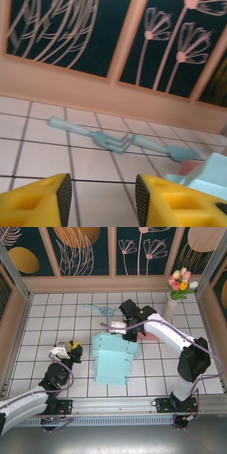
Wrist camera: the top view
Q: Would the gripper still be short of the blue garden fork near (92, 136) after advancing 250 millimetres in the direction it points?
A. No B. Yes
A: B
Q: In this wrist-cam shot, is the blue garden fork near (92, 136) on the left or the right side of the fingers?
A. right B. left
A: B
